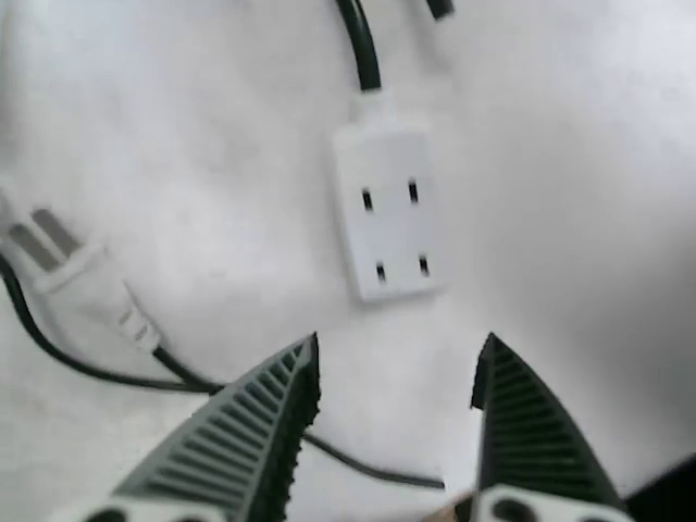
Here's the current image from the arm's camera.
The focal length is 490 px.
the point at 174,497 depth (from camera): 3 in
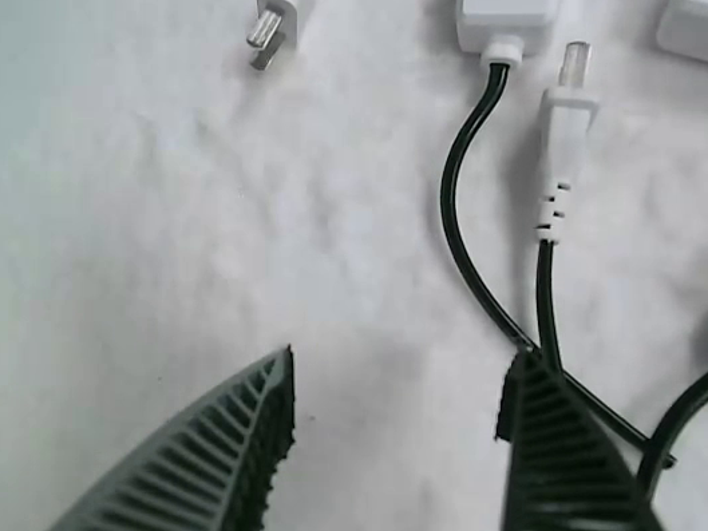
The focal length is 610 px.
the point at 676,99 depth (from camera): 6 in
